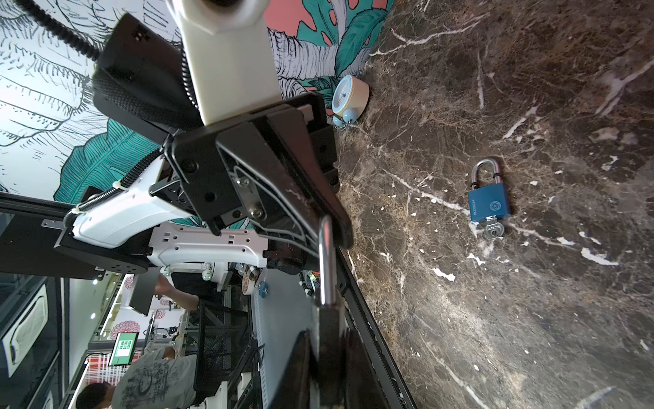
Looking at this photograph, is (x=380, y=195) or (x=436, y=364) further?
(x=380, y=195)

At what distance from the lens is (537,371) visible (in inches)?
8.16

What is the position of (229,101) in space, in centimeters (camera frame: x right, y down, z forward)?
(-5.3, -5.8, 12.8)

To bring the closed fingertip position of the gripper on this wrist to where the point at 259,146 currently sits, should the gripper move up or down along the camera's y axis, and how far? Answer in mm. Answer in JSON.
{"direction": "up", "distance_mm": 80}

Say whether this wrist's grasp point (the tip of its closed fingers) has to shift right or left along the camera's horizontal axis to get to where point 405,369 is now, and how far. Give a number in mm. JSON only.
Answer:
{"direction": "right", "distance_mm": 31}

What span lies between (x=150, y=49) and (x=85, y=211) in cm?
28.6

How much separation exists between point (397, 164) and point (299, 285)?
0.39 m

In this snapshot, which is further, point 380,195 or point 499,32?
point 380,195

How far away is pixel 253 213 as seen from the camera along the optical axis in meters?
0.14

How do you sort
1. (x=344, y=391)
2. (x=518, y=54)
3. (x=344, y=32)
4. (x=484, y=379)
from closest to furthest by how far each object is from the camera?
(x=344, y=391), (x=484, y=379), (x=518, y=54), (x=344, y=32)

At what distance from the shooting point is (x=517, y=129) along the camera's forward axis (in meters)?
0.26

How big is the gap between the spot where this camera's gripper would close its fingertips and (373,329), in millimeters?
318

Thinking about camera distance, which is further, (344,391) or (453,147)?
(453,147)

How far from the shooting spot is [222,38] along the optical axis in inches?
4.28

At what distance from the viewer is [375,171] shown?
1.490 feet

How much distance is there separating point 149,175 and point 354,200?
0.35 m

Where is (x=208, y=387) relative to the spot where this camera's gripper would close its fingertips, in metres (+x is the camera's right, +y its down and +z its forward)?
(-0.031, -0.006, -0.032)

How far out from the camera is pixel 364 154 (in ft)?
1.62

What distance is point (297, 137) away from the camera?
0.12 m

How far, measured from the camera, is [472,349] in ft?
0.83

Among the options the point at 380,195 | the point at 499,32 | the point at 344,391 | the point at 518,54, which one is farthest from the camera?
the point at 380,195

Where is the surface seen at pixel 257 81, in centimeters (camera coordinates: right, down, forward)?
(-3.7, -6.8, 12.8)

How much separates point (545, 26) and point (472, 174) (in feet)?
0.55

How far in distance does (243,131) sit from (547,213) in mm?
283

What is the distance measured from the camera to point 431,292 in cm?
30.7

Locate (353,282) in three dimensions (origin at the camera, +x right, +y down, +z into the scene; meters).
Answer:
(0.056, 0.127, 0.439)

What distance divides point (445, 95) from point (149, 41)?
368 millimetres
